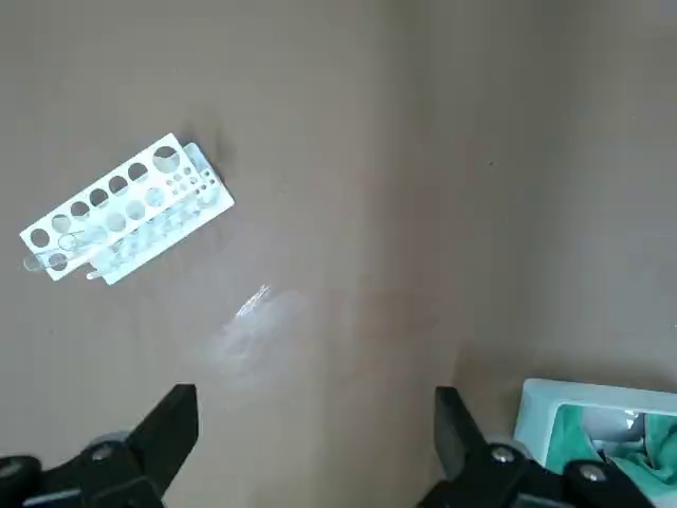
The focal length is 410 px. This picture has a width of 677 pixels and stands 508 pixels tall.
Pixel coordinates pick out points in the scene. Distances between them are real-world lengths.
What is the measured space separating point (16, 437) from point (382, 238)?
24.99 inches

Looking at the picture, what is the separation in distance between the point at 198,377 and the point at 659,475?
74.5 cm

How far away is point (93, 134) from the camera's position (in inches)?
21.91

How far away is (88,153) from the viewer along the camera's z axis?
56.0cm

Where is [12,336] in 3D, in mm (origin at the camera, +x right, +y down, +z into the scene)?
(-483, 112, 599)

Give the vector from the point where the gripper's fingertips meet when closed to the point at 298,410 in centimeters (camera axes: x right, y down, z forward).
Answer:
(-5.6, 18.2, 47.7)

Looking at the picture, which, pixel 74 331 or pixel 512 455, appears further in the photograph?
pixel 74 331

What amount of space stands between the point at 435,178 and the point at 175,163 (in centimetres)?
34.4

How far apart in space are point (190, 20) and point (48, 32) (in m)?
0.186

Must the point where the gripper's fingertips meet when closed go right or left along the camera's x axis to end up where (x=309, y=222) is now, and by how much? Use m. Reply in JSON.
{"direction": "left", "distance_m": 0.036}

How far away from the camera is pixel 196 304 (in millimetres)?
601

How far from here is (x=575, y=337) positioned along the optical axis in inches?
24.76

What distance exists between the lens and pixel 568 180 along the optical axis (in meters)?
0.588

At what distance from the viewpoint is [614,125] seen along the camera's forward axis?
578 millimetres

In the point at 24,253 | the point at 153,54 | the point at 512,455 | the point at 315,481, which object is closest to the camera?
the point at 512,455

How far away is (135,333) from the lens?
605 millimetres

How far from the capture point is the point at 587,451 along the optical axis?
0.639m

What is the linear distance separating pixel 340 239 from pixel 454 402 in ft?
1.561

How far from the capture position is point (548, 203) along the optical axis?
593mm

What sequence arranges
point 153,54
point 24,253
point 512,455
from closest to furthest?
point 512,455 → point 153,54 → point 24,253

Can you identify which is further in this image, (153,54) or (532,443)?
(532,443)

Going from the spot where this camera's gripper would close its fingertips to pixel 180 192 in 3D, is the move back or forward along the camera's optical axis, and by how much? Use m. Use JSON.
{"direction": "forward", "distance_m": 0.325}

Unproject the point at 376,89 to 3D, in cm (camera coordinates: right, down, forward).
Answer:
(4.9, -23.3, 55.9)

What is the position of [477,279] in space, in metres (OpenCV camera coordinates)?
(0.204, 0.030, 0.609)

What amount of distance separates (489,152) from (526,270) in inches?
7.17

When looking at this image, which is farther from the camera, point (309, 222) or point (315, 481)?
point (315, 481)

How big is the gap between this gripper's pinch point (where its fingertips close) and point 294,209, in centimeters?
44.8
